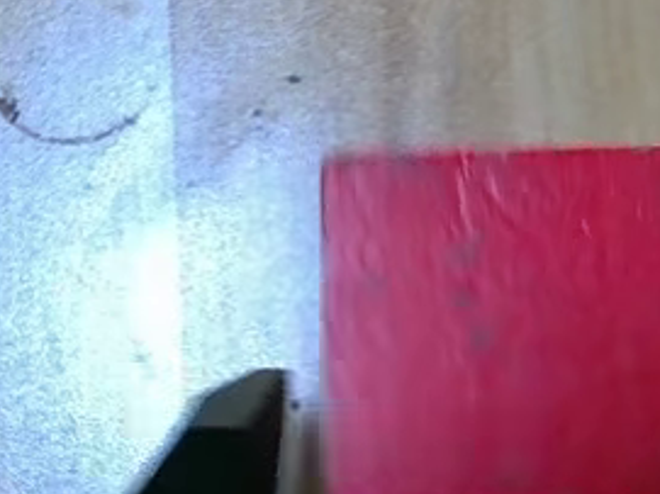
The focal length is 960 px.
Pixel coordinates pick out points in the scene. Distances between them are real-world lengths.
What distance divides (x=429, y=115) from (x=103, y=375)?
0.197 feet

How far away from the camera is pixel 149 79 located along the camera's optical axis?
5.84 inches

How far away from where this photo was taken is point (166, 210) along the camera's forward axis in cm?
14.3

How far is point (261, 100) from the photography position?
0.15 m

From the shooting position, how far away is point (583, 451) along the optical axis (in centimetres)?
9.5

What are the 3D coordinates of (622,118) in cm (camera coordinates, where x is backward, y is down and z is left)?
(-13.9, -1.8, -4.2)

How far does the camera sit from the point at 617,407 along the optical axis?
9.6cm

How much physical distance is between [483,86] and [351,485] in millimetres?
69

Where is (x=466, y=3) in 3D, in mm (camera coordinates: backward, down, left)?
(-145, -35, -20)

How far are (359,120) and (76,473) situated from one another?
0.06 m

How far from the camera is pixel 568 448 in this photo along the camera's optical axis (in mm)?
95

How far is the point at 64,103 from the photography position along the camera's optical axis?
0.15 meters

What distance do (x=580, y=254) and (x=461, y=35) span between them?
0.177 ft

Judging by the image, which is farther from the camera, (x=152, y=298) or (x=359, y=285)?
(x=152, y=298)

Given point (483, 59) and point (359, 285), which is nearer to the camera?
point (359, 285)

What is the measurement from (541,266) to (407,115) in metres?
0.05

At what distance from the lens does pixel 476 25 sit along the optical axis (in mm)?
144

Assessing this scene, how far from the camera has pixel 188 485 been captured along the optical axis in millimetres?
92

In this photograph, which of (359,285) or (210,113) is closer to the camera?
(359,285)

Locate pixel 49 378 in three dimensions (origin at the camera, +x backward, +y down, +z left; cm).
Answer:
(-13.7, 1.9, 4.0)
